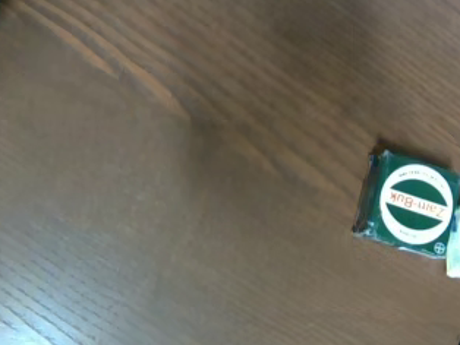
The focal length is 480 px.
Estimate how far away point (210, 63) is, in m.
0.344
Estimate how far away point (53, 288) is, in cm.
31.5
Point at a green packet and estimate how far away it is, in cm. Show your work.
Pixel: (409, 196)
Edge pixels: (362, 191), (451, 215)
Size in the image = √((451 − 362)² + (215 − 191)²) = 92 px
Actual size ≈ 6.4 cm
Distance = focal length × actual size / size in the image = 480 × 6.4 / 92 = 33.4 cm
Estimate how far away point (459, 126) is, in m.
0.370
